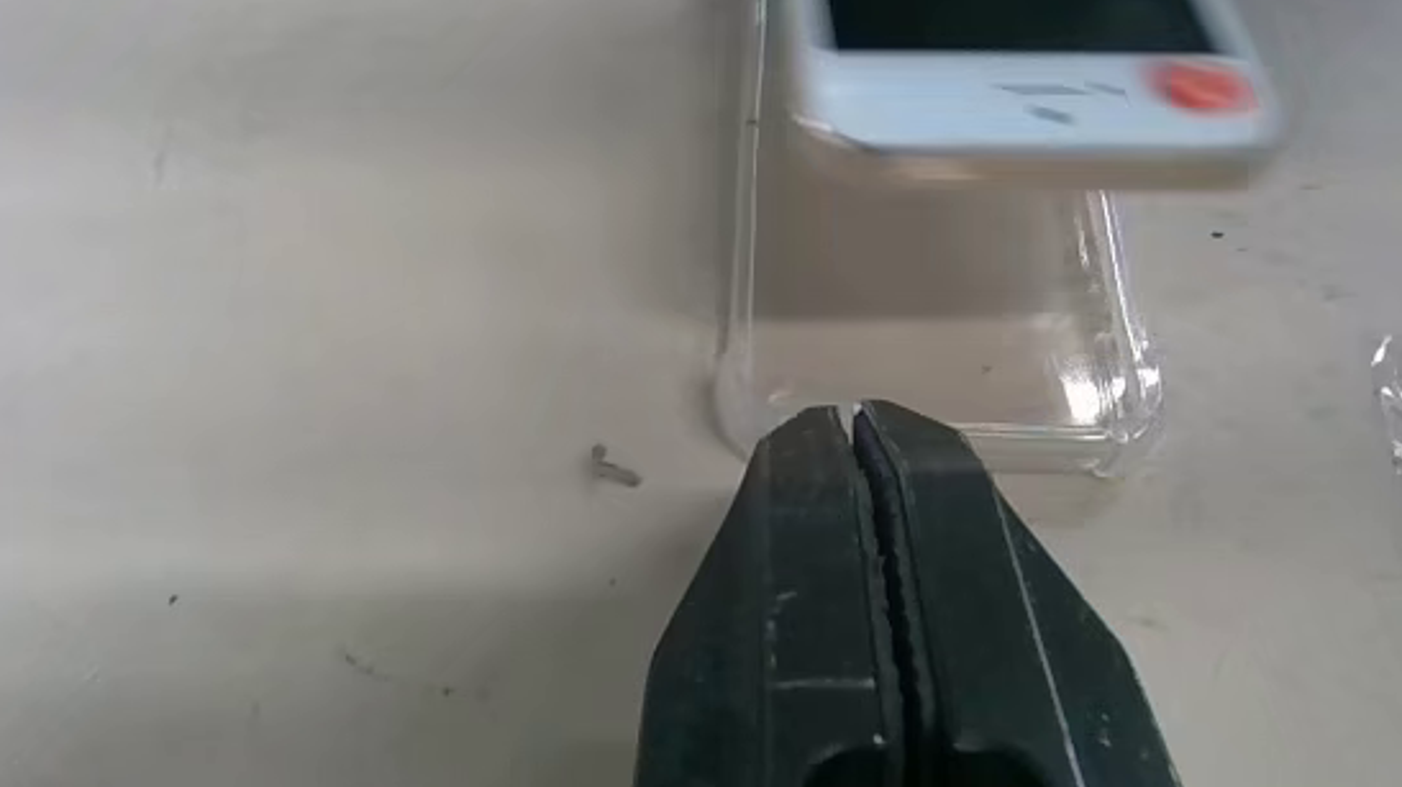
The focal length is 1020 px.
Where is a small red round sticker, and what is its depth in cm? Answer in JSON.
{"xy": [1198, 85], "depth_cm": 12.9}
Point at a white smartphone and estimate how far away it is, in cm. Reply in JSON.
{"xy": [993, 60], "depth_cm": 13.1}
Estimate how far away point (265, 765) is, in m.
0.114
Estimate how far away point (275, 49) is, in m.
0.184
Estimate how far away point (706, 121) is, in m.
0.173
